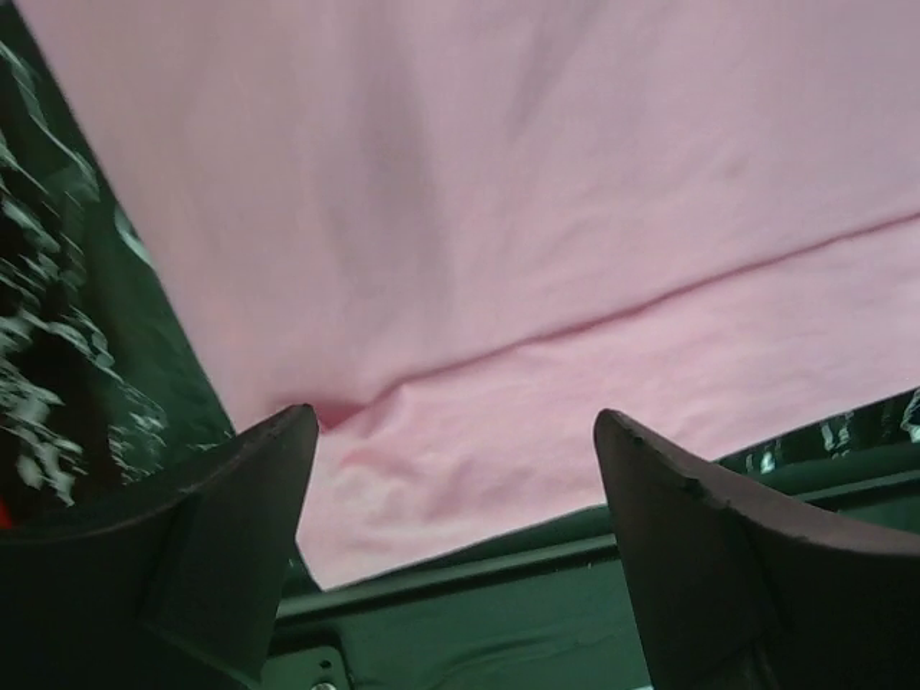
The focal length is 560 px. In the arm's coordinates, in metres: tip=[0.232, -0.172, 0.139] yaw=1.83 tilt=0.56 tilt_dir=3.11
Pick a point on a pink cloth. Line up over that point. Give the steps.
Pink cloth: pixel (503, 216)
Going straight down, the gripper lands at: (412, 308)
Offset right in the picture ≈ 0.041 m
Offset up in the picture ≈ 0.043 m
Picture right, in the arm's axes = (cos(yaw), sin(yaw)) = (cos(1.83), sin(1.83)) = (-0.256, 0.967)
Picture up, in the arm's axes = (-sin(yaw), cos(yaw)) = (-0.967, -0.256)
Move = offset right × picture right + offset up × picture up = 0.041 × (-0.256, 0.967) + 0.043 × (-0.967, -0.256) = (-0.052, 0.029) m
Target = tip + move = (0.232, -0.172) + (-0.052, 0.029) = (0.180, -0.143) m
Length of the move = √((-0.052)² + 0.029²) = 0.060 m
Lined up before the move (within 0.02 m)? 0.060 ≥ 0.02, so no
